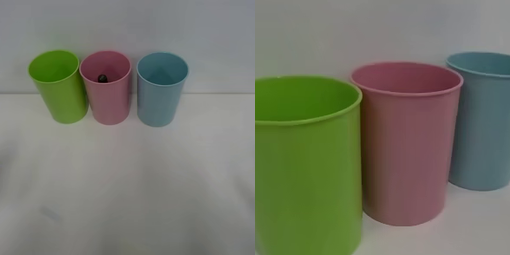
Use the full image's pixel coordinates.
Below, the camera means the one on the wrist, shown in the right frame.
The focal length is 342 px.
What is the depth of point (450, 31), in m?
0.632
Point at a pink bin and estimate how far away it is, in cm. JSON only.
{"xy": [406, 146], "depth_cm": 47.3}
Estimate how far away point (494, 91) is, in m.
0.545
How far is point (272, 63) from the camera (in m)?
0.459
